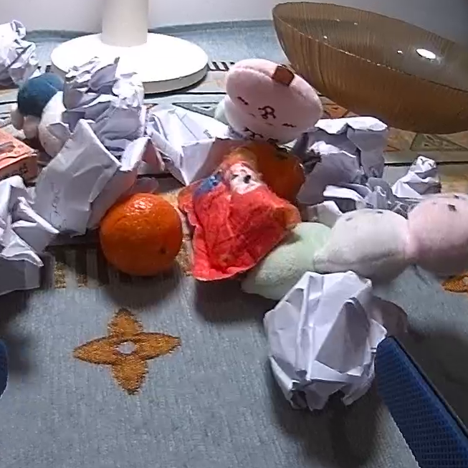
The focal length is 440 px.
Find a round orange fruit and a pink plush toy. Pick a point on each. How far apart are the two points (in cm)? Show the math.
Round orange fruit: pixel (139, 232), depth: about 19.2 cm
Pink plush toy: pixel (266, 103), depth: about 22.0 cm
Difference across the image: about 8.9 cm
Depth difference = 22.0 - 19.2 = 2.8 cm
Distance = sqrt(difference across the image^2 + depth difference^2) = sqrt(8.9^2 + 2.8^2) = 9.3 cm
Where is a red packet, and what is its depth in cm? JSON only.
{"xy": [238, 219], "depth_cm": 19.8}
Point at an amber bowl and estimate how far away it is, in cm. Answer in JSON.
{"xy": [385, 67], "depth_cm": 29.4}
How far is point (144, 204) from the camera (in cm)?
19.8
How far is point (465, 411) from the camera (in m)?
0.069
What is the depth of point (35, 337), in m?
0.178
